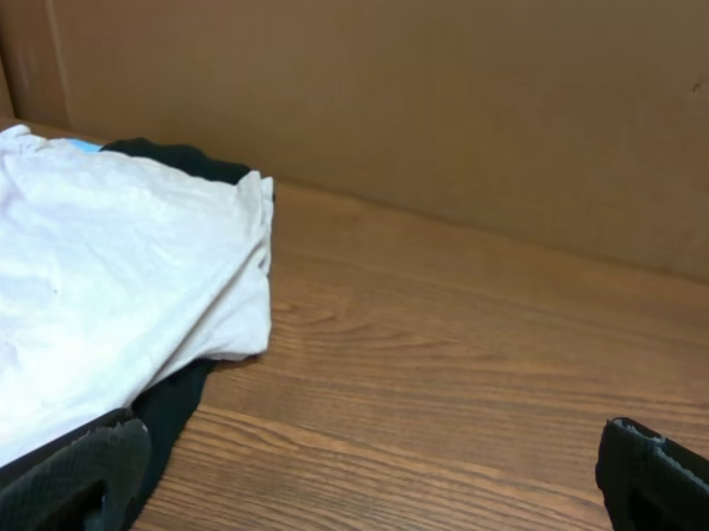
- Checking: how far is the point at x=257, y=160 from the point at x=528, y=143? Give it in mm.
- 333 millimetres
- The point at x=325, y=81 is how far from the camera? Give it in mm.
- 548 millimetres
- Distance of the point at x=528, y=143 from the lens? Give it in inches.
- 21.5 inches
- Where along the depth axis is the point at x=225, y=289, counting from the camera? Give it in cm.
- 36.0 centimetres
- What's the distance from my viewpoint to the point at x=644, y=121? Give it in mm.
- 509 millimetres
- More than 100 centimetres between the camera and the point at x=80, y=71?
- no
